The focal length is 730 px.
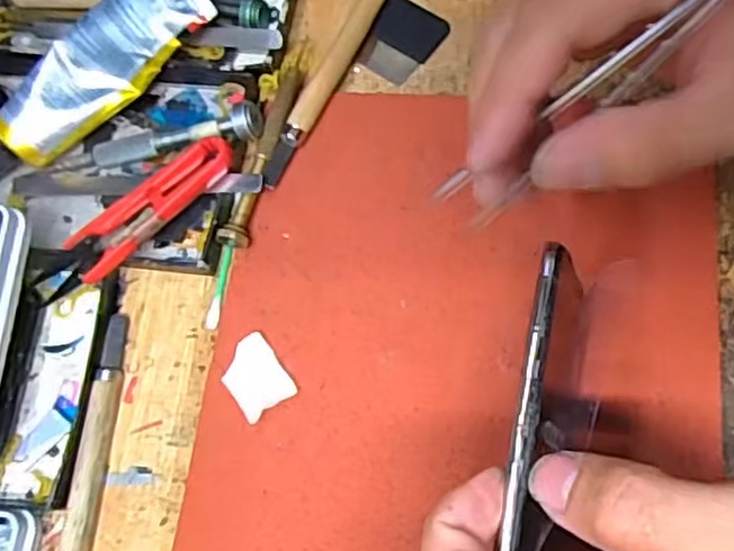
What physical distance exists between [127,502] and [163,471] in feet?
0.059

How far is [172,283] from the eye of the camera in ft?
1.091

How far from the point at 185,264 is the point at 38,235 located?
0.075 meters

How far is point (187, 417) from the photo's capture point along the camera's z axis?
1.028 ft

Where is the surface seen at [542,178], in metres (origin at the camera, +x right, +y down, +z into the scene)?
(0.049, -0.027, 0.201)

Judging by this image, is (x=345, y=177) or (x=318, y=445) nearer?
(x=318, y=445)

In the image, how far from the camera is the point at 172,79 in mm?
354

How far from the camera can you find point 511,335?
0.959ft

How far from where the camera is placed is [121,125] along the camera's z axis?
1.174 ft

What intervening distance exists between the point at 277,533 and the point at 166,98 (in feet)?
0.686

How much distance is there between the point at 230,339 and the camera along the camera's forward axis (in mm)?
314

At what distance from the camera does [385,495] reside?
285mm

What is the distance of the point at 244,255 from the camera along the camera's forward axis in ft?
1.064

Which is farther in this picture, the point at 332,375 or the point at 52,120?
the point at 52,120

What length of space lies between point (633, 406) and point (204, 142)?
0.210 meters

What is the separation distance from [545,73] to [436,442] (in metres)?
0.156

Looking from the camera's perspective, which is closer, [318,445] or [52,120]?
[318,445]

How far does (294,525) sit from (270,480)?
0.019 metres

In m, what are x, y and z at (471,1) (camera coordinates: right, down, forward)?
(0.051, -0.135, 0.349)

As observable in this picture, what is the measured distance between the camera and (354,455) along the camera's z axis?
0.955 feet

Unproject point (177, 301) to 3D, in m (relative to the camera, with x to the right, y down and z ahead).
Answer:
(-0.084, 0.011, 0.330)
